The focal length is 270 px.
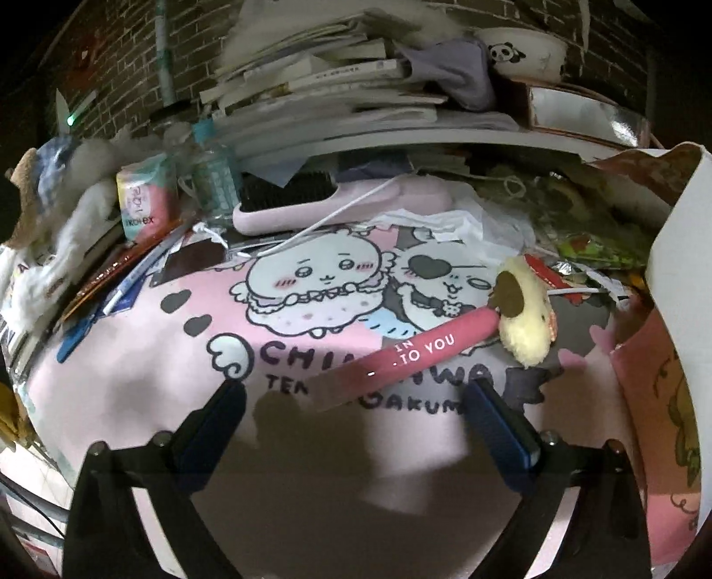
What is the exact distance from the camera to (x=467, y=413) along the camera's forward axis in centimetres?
10.8

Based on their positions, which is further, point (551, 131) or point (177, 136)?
point (177, 136)

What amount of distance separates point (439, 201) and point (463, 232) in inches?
1.42

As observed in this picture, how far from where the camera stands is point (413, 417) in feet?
0.368

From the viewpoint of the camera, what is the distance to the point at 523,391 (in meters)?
0.113

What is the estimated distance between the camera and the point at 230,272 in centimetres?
19.7

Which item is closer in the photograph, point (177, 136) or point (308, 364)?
point (308, 364)

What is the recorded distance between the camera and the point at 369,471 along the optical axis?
0.097 m

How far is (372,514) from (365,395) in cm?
5.6

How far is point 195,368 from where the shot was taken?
0.447ft

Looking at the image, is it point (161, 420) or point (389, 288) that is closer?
point (161, 420)

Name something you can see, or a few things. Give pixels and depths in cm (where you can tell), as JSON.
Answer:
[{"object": "pink-and-white open box", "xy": [668, 348]}, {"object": "pink cartoon-print mat", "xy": [134, 370], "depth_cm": 13.3}]

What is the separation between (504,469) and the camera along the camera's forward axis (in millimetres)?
65

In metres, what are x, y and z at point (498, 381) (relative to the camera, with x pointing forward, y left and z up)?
(0.120, -0.071, -0.040)

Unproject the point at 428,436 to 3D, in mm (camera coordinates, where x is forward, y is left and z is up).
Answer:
(105, -31, -58)

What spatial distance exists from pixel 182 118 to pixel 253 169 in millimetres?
360

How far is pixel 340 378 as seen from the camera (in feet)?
0.378

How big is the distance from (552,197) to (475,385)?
10.67 inches
